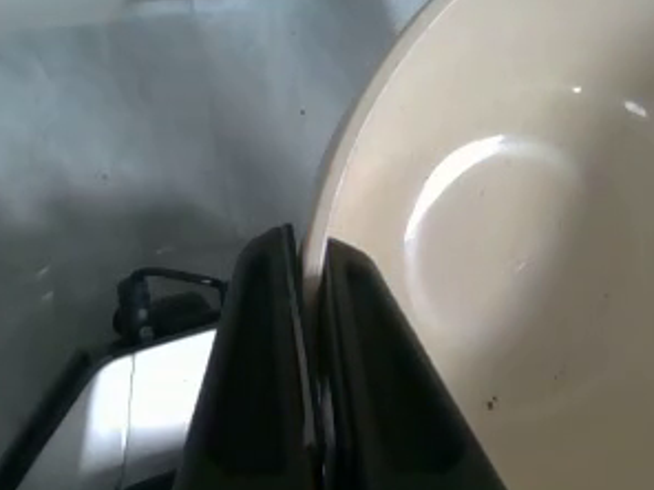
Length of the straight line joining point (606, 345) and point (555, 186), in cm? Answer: 4.0
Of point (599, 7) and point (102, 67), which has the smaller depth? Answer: point (599, 7)
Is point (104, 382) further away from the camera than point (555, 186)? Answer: yes
